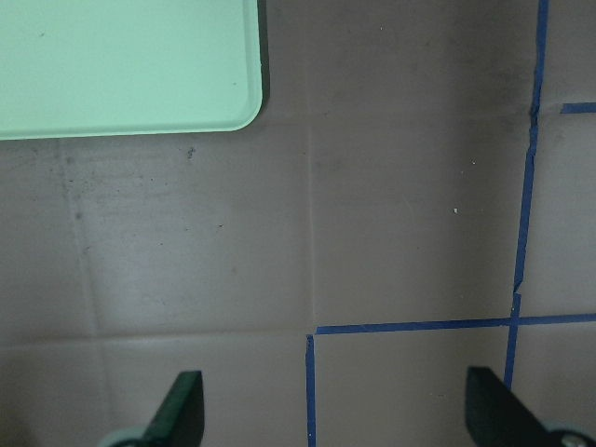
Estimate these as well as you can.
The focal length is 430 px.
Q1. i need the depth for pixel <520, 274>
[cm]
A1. about 48.4 cm

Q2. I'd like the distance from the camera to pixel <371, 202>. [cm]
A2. about 45.8 cm

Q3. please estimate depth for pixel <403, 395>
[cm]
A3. about 52.2 cm

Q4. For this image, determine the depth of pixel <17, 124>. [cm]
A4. about 42.7 cm

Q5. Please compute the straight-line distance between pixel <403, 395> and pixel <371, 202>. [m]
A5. about 0.244 m

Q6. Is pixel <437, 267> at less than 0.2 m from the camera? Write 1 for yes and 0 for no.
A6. 0

